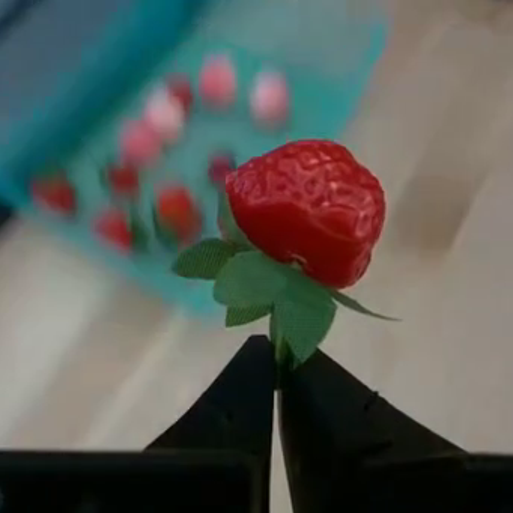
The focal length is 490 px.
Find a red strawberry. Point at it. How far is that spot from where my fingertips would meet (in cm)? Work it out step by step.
Where the fingertips would meet: at (275, 361), depth ≈ 11.0 cm
Red strawberry: at (307, 197), depth ≈ 9.5 cm
Ahead = object depth - fingertip depth = 9.5 - 11.0 = -1.5 cm
Right of the fingertips ≈ 0.5 cm
Down from the fingertips ≈ -3.4 cm
Distance = √(ahead² + right² + down²) = √((-1.5)² + 0.5² + (-3.4)²) = 3.7 cm
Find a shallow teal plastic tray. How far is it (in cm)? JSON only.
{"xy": [310, 38], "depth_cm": 40.9}
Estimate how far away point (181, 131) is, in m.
0.388
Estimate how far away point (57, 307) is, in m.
0.333
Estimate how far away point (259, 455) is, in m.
0.059
